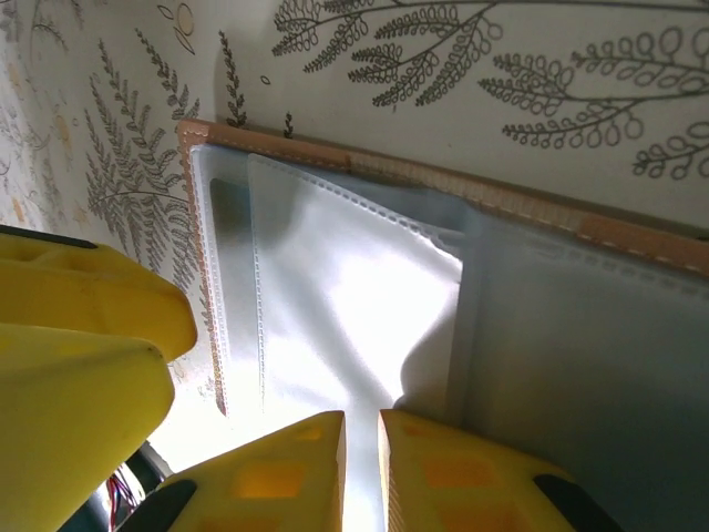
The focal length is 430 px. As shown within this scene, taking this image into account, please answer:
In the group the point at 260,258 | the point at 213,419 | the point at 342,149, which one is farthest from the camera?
the point at 213,419

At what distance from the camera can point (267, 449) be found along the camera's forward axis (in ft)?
0.239

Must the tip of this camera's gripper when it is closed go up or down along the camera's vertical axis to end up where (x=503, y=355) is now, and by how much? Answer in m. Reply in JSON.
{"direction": "up", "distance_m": 0.020}

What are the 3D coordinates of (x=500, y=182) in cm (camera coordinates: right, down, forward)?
(2.3, -1.3, 6.8)

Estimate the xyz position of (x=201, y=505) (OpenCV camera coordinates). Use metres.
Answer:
(-0.021, 0.032, 0.057)

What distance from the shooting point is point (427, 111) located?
0.073 m

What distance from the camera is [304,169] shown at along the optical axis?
0.091 m

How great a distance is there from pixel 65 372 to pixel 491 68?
8.0cm

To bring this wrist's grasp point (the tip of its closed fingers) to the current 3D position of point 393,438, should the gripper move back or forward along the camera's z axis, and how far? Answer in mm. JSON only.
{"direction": "back", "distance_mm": 17}

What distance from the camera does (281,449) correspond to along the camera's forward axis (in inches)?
2.86

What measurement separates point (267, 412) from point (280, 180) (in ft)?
0.266

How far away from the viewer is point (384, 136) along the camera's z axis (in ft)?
0.263

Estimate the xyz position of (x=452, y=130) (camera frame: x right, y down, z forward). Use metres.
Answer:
(0.016, -0.022, 0.071)

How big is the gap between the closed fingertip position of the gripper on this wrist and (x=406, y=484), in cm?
3.2

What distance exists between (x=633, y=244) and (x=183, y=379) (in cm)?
19.0

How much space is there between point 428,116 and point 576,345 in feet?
0.143

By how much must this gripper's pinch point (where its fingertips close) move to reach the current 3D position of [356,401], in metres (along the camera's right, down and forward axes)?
(-0.002, -0.003, 0.011)

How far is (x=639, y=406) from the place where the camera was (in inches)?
2.42

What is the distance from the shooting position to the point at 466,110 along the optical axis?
0.224 feet

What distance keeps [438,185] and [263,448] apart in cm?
5.4

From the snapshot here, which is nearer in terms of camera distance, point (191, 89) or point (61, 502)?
point (61, 502)

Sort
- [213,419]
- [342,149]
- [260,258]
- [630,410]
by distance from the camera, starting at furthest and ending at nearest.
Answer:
[213,419], [260,258], [342,149], [630,410]

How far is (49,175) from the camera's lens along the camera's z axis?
235mm

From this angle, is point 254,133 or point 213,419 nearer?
point 254,133

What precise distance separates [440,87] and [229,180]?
6.2 centimetres

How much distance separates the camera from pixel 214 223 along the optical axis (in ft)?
0.406

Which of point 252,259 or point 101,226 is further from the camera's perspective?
point 101,226
